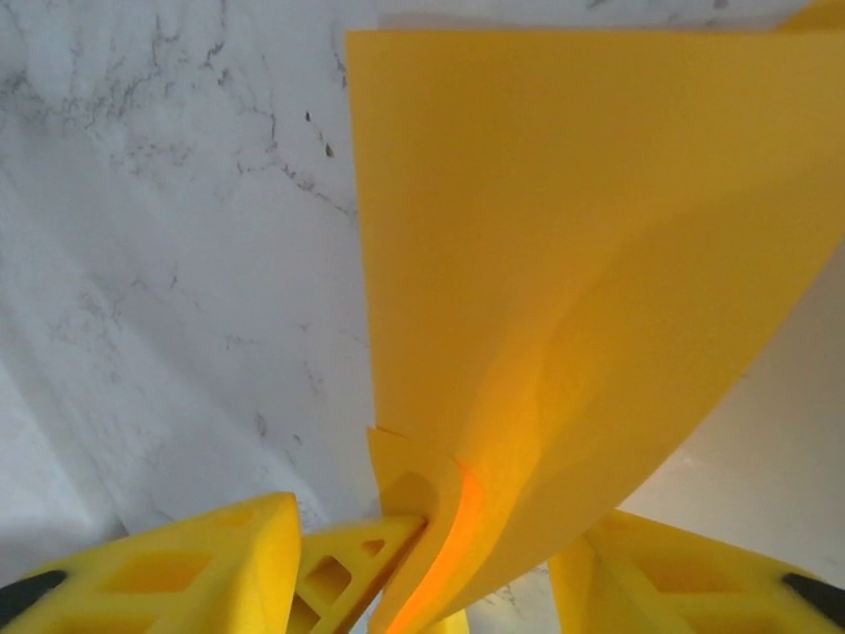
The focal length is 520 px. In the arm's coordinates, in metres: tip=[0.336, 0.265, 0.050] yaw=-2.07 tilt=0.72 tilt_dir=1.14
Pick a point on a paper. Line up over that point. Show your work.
Paper: pixel (600, 211)
Going straight down, the gripper lands at: (499, 455)
Error right in the image: about 0.010 m
Error up in the image: about 0.052 m
Image right, in the arm's axes = (cos(yaw), sin(yaw)) = (cos(-2.07), sin(-2.07)) = (-0.479, -0.878)
Image up, in the arm's axes = (-sin(yaw), cos(yaw)) = (0.878, -0.479)
Move = error right * image right + error up * image up = 0.010 * (-0.479, -0.878) + 0.052 * (0.878, -0.479) = (0.041, -0.034) m
New position = tip + move = (0.336, 0.265) + (0.041, -0.034) = (0.377, 0.231) m
Length of the move = sqrt(0.041^2 + (-0.034)^2) = 0.053 m
Lined up before the move (within 0.02 m)? 0.053 >= 0.02, so no
